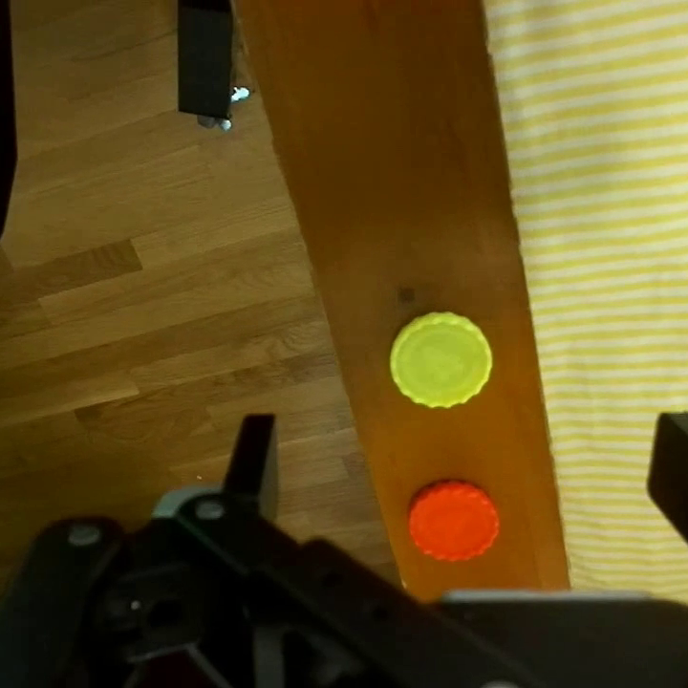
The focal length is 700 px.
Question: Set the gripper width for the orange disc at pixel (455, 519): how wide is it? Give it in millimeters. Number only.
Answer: 32

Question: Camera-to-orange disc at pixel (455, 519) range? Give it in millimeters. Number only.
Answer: 251

